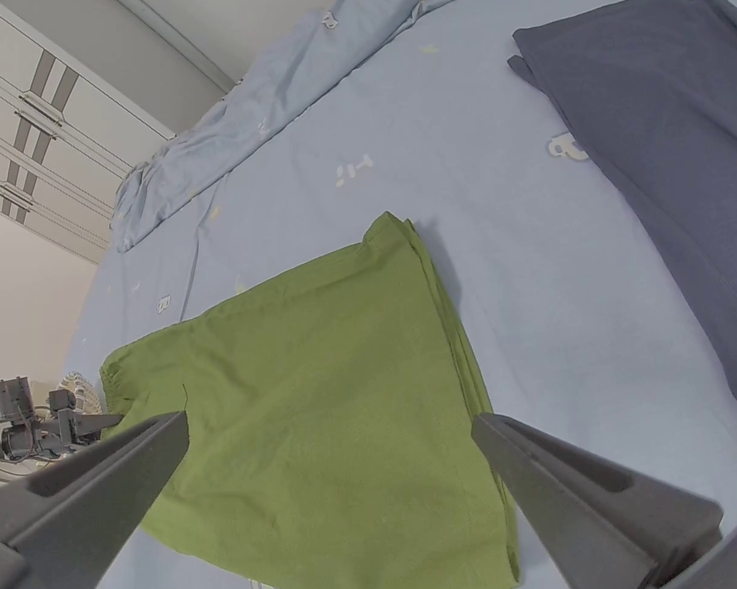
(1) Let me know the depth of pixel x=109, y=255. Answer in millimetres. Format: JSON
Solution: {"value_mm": 982}
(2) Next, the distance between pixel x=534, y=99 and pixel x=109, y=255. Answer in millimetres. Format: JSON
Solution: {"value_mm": 1387}
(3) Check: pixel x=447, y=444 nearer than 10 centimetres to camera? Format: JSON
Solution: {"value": false}
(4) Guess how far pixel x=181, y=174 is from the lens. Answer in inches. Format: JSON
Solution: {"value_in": 25.5}
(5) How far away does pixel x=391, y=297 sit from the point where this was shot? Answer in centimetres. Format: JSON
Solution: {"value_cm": 24.3}
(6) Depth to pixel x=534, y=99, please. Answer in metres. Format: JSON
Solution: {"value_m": 0.249}
